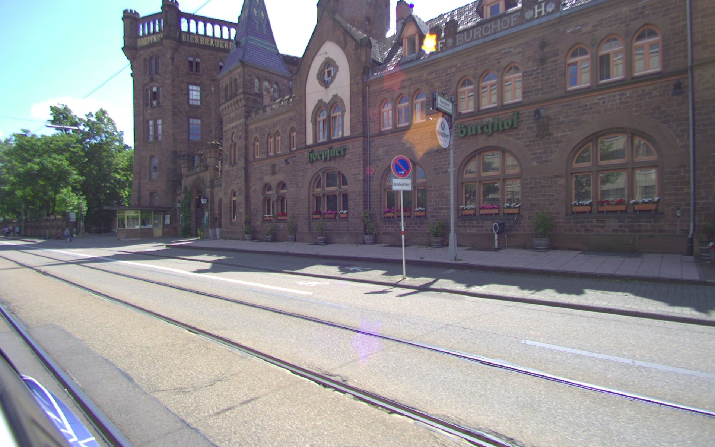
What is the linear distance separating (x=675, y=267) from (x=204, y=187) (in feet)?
99.5

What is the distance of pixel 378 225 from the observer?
59.0ft

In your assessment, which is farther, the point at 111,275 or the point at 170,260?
the point at 170,260

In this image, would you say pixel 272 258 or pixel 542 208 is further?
pixel 272 258

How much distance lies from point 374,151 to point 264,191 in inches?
372

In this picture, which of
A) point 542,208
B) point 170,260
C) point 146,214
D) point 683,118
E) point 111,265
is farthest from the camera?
point 146,214

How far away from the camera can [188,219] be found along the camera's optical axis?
34081 mm

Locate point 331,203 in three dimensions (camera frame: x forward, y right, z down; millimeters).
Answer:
(20113, -1093, -1002)

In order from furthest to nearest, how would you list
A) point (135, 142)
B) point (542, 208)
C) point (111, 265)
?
point (135, 142) → point (111, 265) → point (542, 208)

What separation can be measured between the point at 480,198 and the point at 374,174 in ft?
17.6

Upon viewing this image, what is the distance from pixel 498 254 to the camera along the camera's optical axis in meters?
12.5

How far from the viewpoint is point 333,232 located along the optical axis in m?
19.6

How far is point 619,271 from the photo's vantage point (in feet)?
28.6

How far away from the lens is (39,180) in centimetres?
5192

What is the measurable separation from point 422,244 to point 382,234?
222 centimetres

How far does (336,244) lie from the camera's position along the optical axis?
62.1ft

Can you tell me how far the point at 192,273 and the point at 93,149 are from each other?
63.3 meters

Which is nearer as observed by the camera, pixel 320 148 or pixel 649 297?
pixel 649 297

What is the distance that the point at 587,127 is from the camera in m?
12.3

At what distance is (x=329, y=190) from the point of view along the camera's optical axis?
20086 millimetres

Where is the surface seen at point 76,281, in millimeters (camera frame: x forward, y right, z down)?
(10100, -7499, 1550)

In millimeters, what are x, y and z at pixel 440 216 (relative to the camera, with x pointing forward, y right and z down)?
(15854, 3775, -212)

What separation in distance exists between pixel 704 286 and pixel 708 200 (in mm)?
4280
